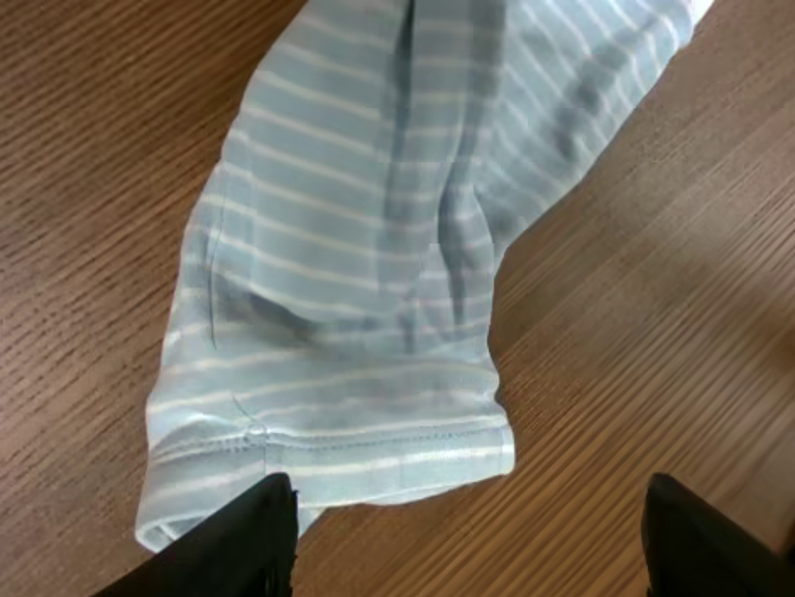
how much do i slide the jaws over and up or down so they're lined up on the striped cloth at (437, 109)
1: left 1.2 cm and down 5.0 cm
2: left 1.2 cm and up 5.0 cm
2: left 1.2 cm and up 5.0 cm

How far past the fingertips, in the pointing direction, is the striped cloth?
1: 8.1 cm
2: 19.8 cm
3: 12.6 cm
3: 12.6 cm

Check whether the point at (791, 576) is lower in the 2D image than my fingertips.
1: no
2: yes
2: yes

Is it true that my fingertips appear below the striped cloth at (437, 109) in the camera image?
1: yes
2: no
1: yes

